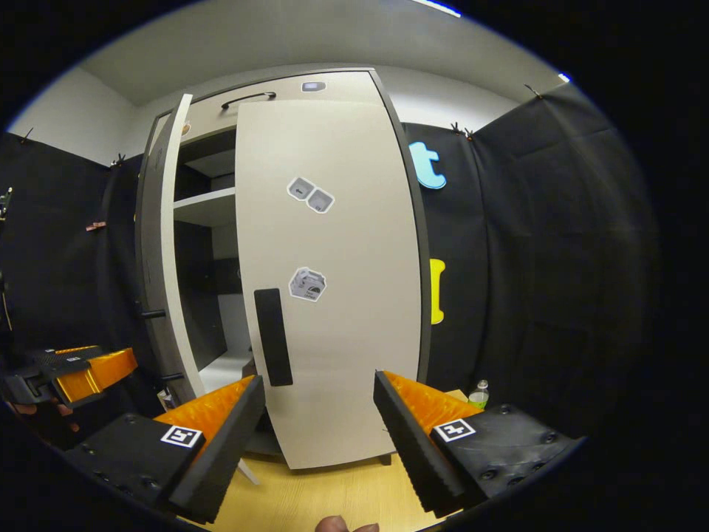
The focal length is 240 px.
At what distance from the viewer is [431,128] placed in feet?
3.425

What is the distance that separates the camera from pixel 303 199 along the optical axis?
0.315m

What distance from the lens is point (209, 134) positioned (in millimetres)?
323

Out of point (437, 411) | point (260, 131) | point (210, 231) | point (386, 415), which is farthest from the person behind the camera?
point (210, 231)

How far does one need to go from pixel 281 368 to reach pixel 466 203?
1.142m

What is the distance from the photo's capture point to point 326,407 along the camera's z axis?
0.332m

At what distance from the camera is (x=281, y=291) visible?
0.310m

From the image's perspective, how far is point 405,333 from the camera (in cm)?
35.3

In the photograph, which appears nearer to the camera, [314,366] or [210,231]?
[314,366]

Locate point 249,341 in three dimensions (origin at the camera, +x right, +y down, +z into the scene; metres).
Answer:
(-0.318, 0.269, 0.644)

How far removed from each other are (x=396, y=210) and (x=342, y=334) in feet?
0.729

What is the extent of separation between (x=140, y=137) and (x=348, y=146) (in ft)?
5.052

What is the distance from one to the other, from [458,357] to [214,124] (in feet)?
4.605

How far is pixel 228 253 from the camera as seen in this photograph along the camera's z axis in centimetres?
63.8

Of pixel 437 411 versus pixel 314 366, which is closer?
pixel 437 411

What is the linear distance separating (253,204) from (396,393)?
30.6cm

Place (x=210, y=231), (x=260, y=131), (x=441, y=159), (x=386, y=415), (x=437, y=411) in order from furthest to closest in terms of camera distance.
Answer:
(x=441, y=159)
(x=210, y=231)
(x=260, y=131)
(x=386, y=415)
(x=437, y=411)

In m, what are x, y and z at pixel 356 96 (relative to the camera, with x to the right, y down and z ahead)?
(0.024, -0.369, 0.345)

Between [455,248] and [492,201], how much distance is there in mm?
360

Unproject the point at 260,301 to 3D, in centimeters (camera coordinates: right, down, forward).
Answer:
(-12.8, 5.5, 30.2)

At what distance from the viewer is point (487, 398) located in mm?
546

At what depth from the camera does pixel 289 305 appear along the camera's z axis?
314 mm

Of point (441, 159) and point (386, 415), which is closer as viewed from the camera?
point (386, 415)
